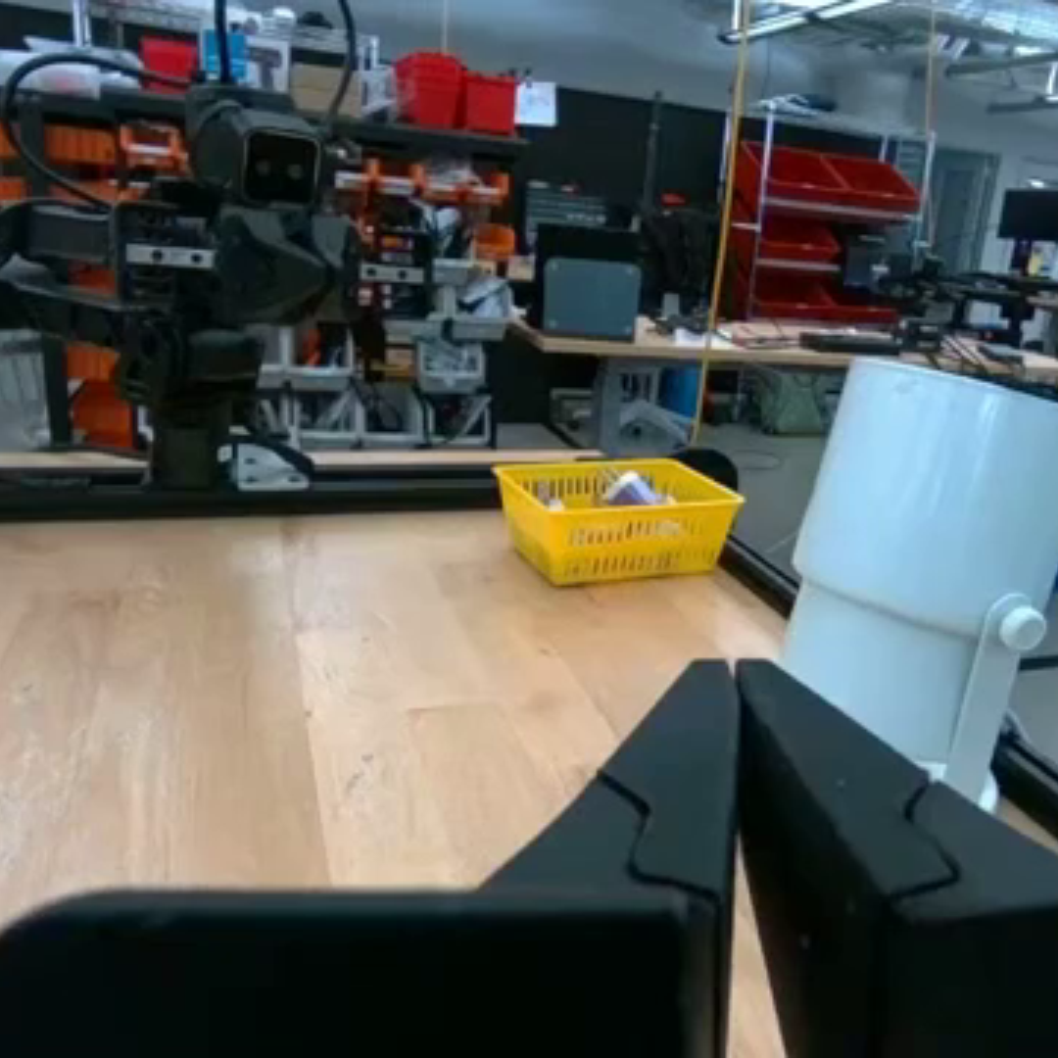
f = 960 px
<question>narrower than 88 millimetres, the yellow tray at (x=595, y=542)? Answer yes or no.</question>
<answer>no</answer>
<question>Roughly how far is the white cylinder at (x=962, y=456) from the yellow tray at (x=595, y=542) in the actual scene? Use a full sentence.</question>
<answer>Taking depth into account, the white cylinder at (x=962, y=456) and the yellow tray at (x=595, y=542) are 12.7 inches apart.</answer>
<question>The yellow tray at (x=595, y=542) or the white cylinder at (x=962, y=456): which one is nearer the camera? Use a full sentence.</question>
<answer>For the yellow tray at (x=595, y=542) versus the white cylinder at (x=962, y=456), closer to the camera is the white cylinder.</answer>
